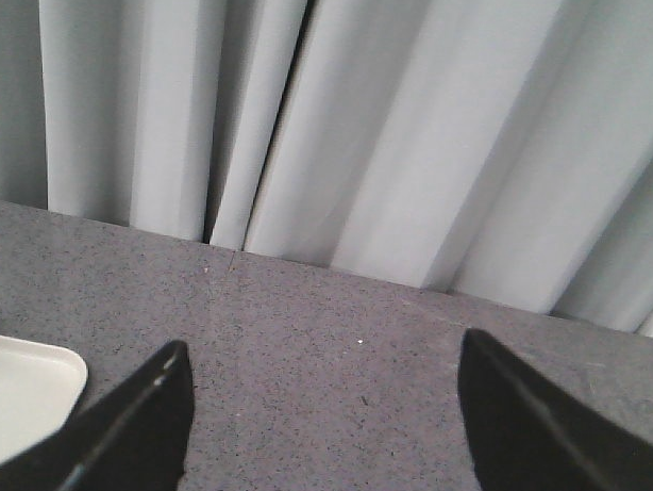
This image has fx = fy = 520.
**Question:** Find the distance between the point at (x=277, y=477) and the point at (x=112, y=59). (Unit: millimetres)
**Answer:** 446 mm

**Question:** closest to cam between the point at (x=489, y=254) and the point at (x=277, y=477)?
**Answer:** the point at (x=277, y=477)

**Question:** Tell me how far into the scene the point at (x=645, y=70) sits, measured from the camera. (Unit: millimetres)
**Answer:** 531 mm

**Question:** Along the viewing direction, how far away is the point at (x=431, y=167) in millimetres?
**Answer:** 593 mm

